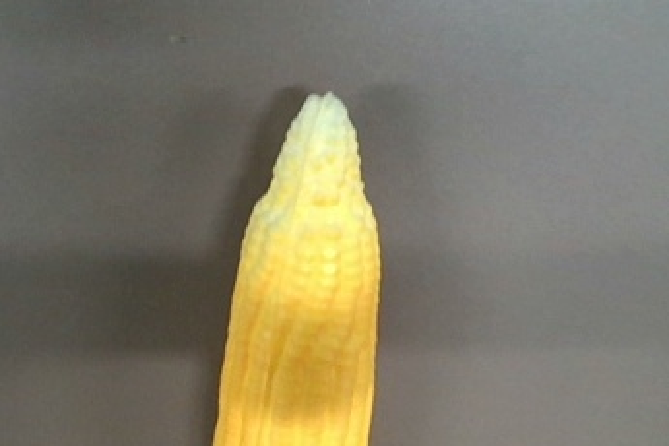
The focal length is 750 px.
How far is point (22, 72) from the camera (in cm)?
22.2
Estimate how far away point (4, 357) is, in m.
0.264
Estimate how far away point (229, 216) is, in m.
0.238
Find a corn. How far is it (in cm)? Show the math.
Pixel: (301, 332)
Opposite edges: (224, 367), (372, 383)
Size in pixels = √((372 - 224)² + (383 - 367)²) = 149 px
Real size ≈ 4.3 cm
Depth = focal length · real size / size in pixels = 750 · 4.3 / 149 = 21.6 cm
